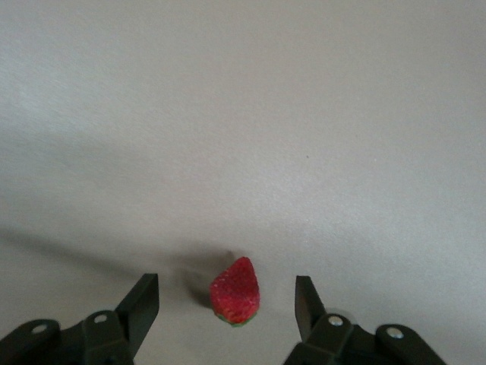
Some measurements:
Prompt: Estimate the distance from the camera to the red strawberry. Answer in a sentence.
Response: The red strawberry has a depth from the camera of 6.4 inches.

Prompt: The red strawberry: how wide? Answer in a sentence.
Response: Side to side, the width of the red strawberry is about 1.0 inches.

